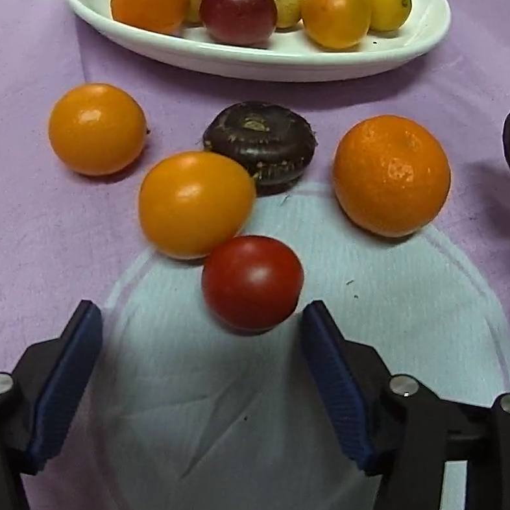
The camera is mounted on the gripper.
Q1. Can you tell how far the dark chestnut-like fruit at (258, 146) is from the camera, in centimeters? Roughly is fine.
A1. 14

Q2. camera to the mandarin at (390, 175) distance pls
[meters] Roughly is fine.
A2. 0.12

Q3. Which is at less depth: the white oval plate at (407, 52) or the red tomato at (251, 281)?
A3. red tomato

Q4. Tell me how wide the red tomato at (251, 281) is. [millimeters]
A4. 30

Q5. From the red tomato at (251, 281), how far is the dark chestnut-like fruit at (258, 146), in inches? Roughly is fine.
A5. 2

